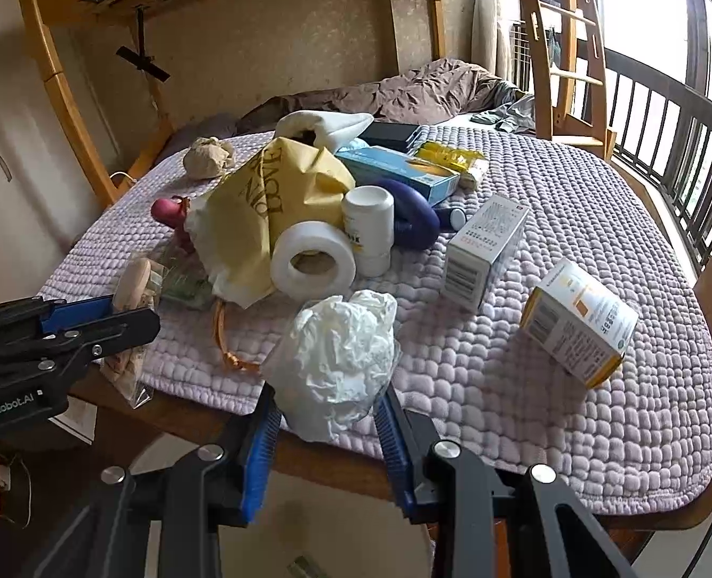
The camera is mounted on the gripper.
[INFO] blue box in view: Yes.
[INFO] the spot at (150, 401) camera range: 17 cm.
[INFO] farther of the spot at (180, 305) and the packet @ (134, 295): The spot at (180, 305).
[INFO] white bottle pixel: (369, 220)
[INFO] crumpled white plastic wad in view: Yes.
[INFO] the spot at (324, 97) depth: 165 cm.
